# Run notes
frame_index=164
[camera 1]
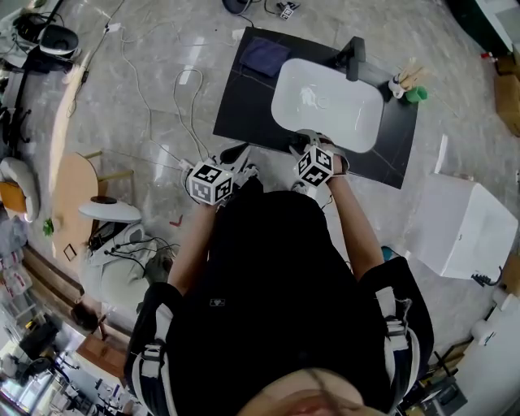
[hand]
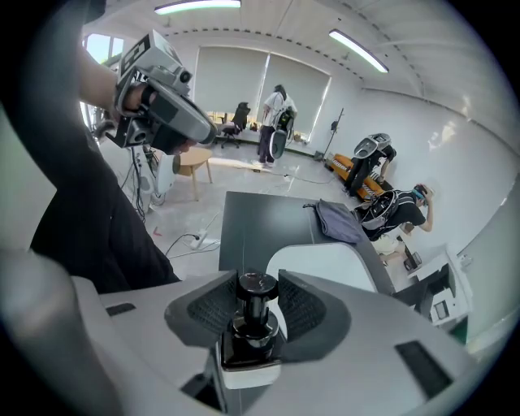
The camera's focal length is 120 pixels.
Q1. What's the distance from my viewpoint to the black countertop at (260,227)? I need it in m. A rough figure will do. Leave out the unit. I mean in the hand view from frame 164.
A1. 0.3

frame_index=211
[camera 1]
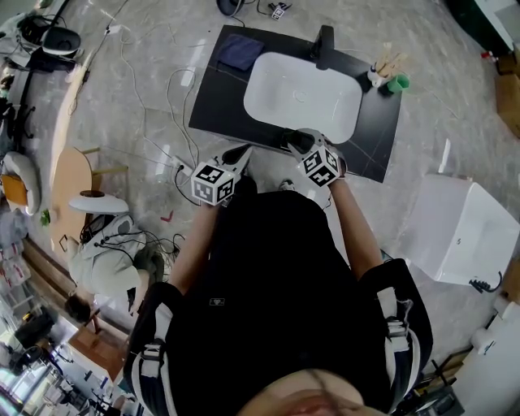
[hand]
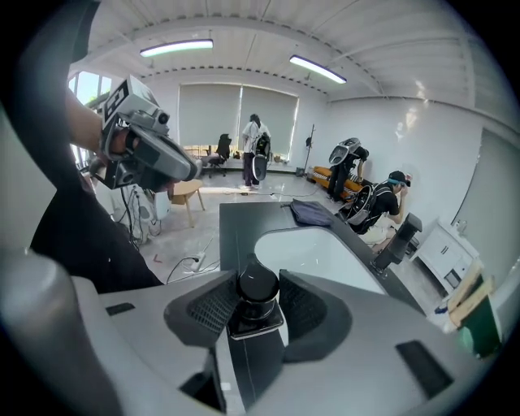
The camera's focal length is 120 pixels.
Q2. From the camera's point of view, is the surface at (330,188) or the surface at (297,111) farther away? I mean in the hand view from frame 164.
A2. surface at (297,111)

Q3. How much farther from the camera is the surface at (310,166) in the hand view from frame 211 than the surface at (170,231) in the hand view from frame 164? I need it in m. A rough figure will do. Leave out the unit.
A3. 2.8

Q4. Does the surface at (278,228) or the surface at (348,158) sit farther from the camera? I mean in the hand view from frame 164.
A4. surface at (348,158)

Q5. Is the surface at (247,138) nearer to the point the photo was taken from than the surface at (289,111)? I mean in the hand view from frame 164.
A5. no

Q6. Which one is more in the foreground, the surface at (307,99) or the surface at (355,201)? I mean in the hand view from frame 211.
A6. surface at (355,201)

